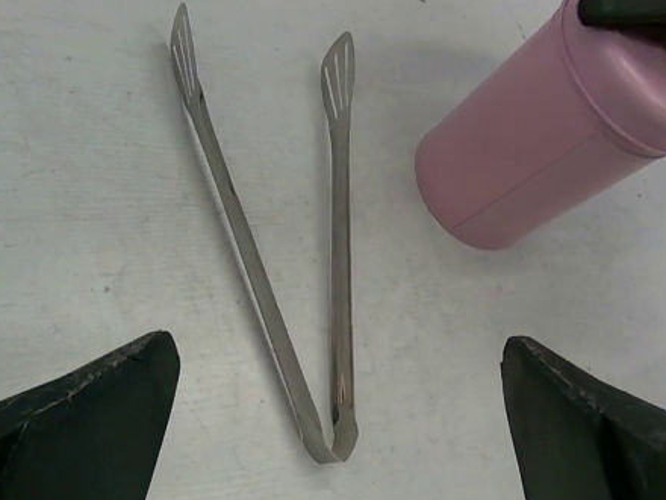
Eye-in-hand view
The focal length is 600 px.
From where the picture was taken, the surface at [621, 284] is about 485 millimetres away.
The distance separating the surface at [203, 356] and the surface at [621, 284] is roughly 354 millimetres.
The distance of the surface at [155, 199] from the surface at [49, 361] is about 103 millimetres.
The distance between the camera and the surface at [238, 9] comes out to 414 millimetres.
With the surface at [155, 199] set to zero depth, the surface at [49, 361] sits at -54 millimetres.
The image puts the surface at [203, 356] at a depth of 315 millimetres.
